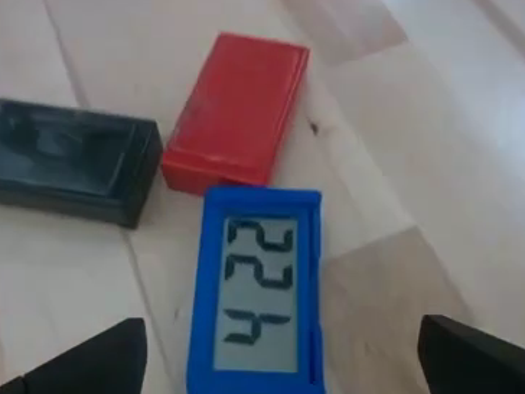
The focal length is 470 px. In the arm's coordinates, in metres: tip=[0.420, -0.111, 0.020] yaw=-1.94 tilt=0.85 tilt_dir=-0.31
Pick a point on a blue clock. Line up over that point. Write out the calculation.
Blue clock: at (258, 298)
Where the gripper would land: (289, 356)
Offset right in the image ≈ -0.007 m
Offset up in the image ≈ 0.016 m
Image right, in the arm's axes = (cos(yaw), sin(yaw)) = (cos(-1.94), sin(-1.94)) = (-0.361, -0.933)
Image up, in the arm's axes = (-sin(yaw), cos(yaw)) = (0.933, -0.361)
Move = offset right · image right + offset up · image up = -0.007 · (-0.361, -0.933) + 0.016 · (0.933, -0.361) = (0.017, 0.001) m
Target = tip + move = (0.420, -0.111) + (0.017, 0.001) = (0.437, -0.110) m
Length of the move = √(0.017² + 0.001²) = 0.017 m
Lined up to begin with (within 0.02 m)? 0.017 < 0.02, so yes
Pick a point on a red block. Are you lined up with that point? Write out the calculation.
Red block: at (237, 110)
Where the gripper would land: (289, 356)
Offset right in the image ≈ -0.014 m
Offset up in the image ≈ 0.083 m
Image right, in the arm's axes = (cos(yaw), sin(yaw)) = (cos(-1.94), sin(-1.94)) = (-0.361, -0.933)
Image up, in the arm's axes = (-sin(yaw), cos(yaw)) = (0.933, -0.361)
Move = offset right · image right + offset up · image up = -0.014 · (-0.361, -0.933) + 0.083 · (0.933, -0.361) = (0.082, -0.017) m
Target = tip + move = (0.420, -0.111) + (0.082, -0.017) = (0.502, -0.128) m
Length of the move = √(0.082² + (-0.017)²) = 0.084 m
Lined up (within 0.02 m)? 0.084 ≥ 0.02, so no
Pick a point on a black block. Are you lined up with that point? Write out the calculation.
Black block: at (54, 159)
Where the gripper would land: (289, 356)
Offset right in the image ≈ -0.073 m
Offset up in the image ≈ 0.063 m
Image right, in the arm's axes = (cos(yaw), sin(yaw)) = (cos(-1.94), sin(-1.94)) = (-0.361, -0.933)
Image up, in the arm's axes = (-sin(yaw), cos(yaw)) = (0.933, -0.361)
Move = offset right · image right + offset up · image up = -0.073 · (-0.361, -0.933) + 0.063 · (0.933, -0.361) = (0.085, 0.045) m
Target = tip + move = (0.420, -0.111) + (0.085, 0.045) = (0.505, -0.066) m
Length of the move = √(0.085² + 0.045²) = 0.096 m
Lined up (within 0.02 m)? 0.096 ≥ 0.02, so no
